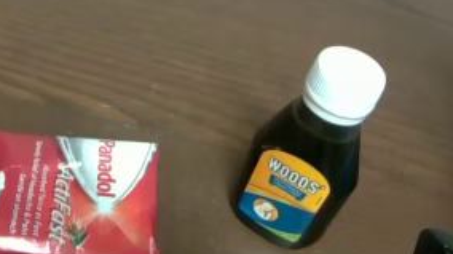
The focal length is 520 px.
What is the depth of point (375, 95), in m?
0.217
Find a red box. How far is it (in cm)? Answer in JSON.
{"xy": [69, 224], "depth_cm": 23.3}
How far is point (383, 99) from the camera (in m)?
0.387
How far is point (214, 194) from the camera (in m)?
0.299
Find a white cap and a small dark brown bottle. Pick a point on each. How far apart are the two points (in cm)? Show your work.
White cap: pixel (345, 83), depth ≈ 21.4 cm
Small dark brown bottle: pixel (299, 181), depth ≈ 24.4 cm
Difference across the image ≈ 4.8 cm
Depth difference = 24.4 - 21.4 = 3.0 cm
Straight-line distance = sqrt(difference across the image^2 + depth difference^2) = sqrt(4.8^2 + 3.0^2) = 5.7 cm
